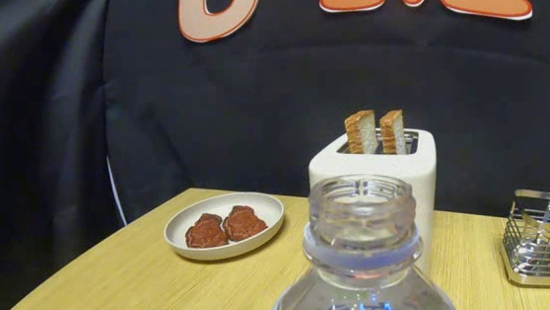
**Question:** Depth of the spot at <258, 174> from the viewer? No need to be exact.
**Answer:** 70 cm

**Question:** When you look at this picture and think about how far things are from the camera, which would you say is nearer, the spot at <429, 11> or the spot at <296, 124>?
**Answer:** The spot at <429, 11>

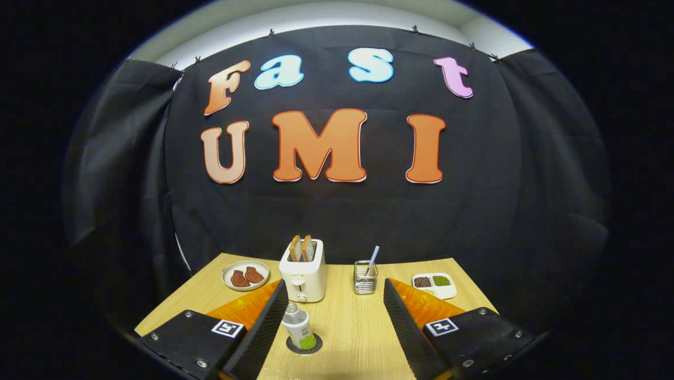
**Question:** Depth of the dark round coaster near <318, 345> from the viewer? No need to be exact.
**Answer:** 29 cm

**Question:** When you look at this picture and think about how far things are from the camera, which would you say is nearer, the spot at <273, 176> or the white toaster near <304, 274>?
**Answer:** The white toaster near <304, 274>

